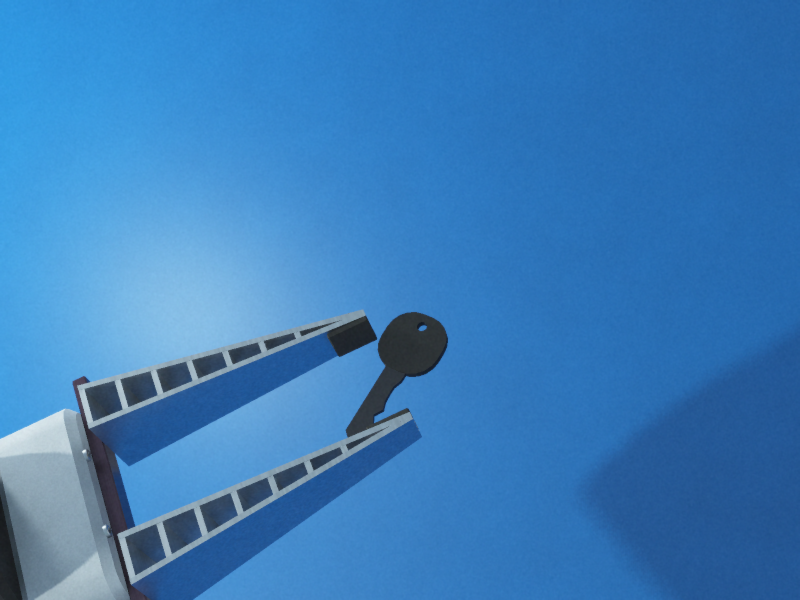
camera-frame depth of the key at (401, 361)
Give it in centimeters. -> 46.8
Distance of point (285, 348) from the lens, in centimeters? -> 47.2
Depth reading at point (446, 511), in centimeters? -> 75.5
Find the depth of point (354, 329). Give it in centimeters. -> 47.5
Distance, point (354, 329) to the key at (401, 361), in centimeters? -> 2.3
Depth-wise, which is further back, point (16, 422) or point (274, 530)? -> point (16, 422)
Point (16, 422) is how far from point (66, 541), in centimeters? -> 47.9
